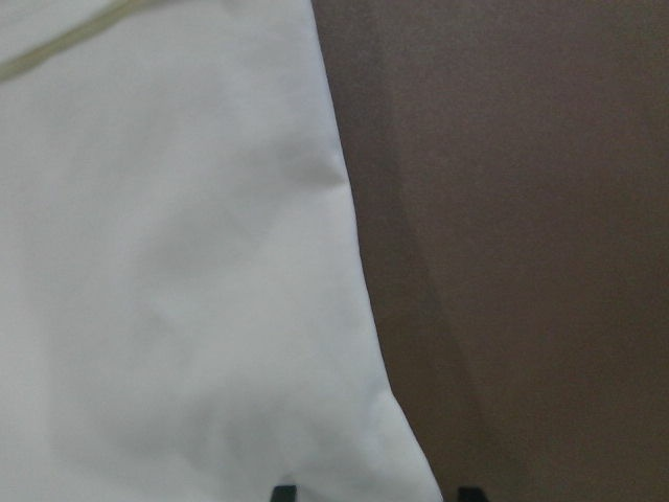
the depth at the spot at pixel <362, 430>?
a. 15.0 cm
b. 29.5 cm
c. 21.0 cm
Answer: a
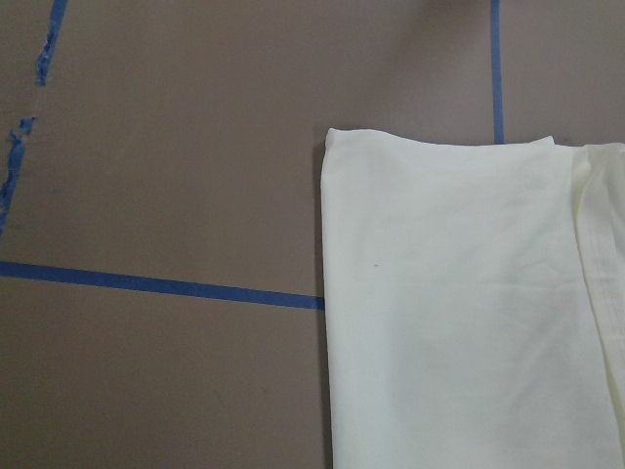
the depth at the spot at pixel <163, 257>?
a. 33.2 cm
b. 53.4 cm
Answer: a
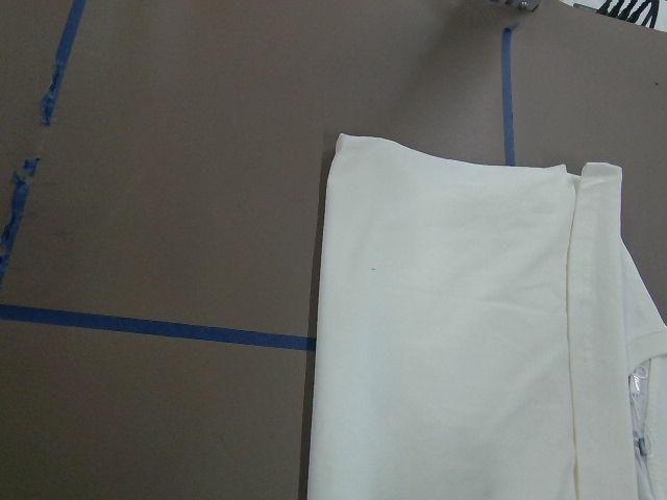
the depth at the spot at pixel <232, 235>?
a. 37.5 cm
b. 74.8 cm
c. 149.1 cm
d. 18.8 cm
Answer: a
